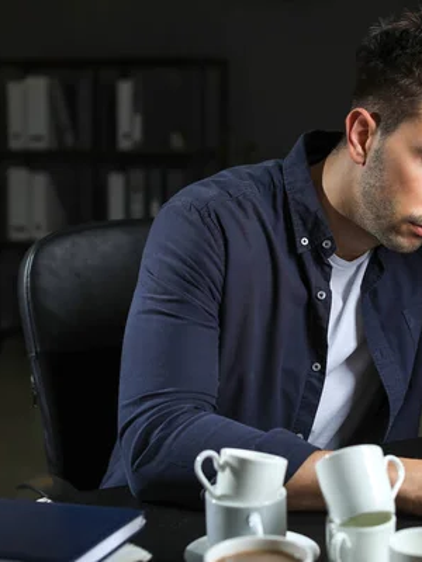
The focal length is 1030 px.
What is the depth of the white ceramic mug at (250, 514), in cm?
87.6
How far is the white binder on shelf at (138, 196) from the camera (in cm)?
415.6
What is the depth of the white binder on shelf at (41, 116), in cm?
429.7
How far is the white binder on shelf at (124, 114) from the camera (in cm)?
416.8
